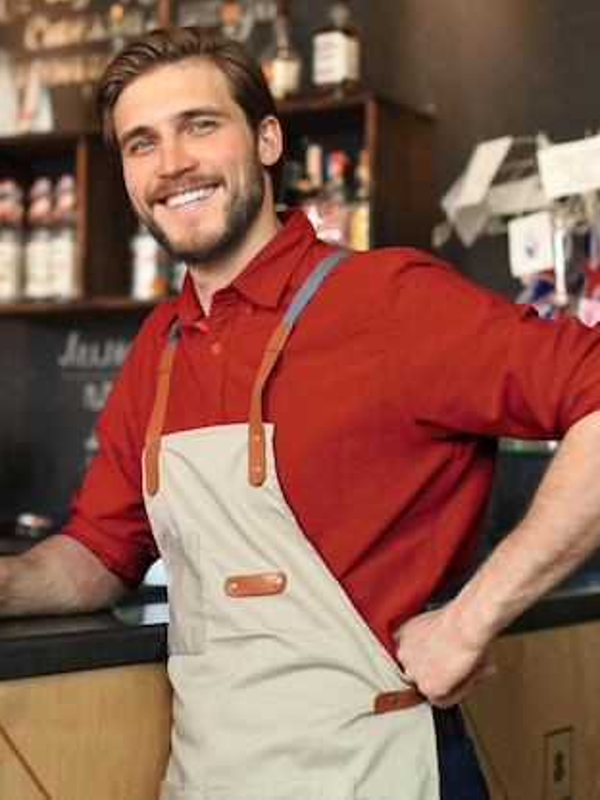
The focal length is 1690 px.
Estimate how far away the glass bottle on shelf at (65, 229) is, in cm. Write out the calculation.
Opposite edges: (64, 174), (64, 299)
Real size ≈ 34.0 cm
Size in pixels = 299 - 174 = 125 px
Depth = focal length · real size / size in pixels = 1690 · 34.0 / 125 = 459.7 cm
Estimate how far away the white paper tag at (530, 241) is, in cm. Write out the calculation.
Opposite edges: (531, 213), (530, 277)
Real size ≈ 14.2 cm
Size in pixels = √((531 - 530)² + (277 - 213)²) = 64 px
Depth = focal length · real size / size in pixels = 1690 · 14.2 / 64 = 375.0 cm
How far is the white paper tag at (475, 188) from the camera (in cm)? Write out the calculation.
Opposite edges: (501, 137), (465, 246)
Real size ≈ 27.9 cm
Size in pixels = √((501 - 465)² + (246 - 137)²) = 115 px
Depth = focal length · real size / size in pixels = 1690 · 27.9 / 115 = 410.0 cm
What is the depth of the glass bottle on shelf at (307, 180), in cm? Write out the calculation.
Opposite edges: (318, 143), (314, 227)
Real size ≈ 20.4 cm
Size in pixels = √((318 - 314)² + (227 - 143)²) = 84 px
Depth = focal length · real size / size in pixels = 1690 · 20.4 / 84 = 410.4 cm
